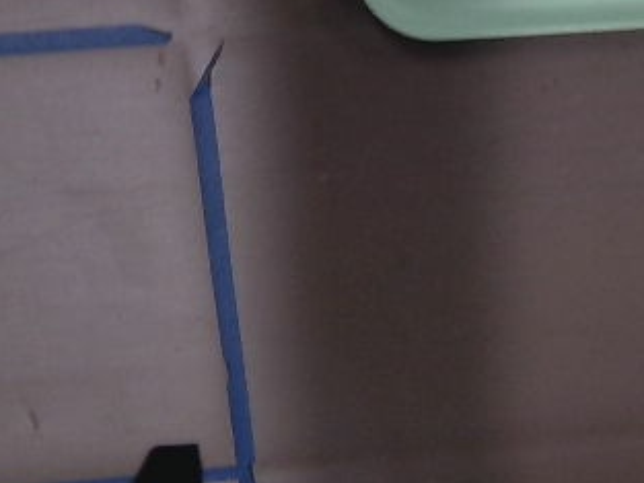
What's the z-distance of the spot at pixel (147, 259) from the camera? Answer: 46.6 cm
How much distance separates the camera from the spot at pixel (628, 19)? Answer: 41.6 cm
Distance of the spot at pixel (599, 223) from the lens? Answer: 46.4 cm
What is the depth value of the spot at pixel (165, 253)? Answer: 46.5 cm
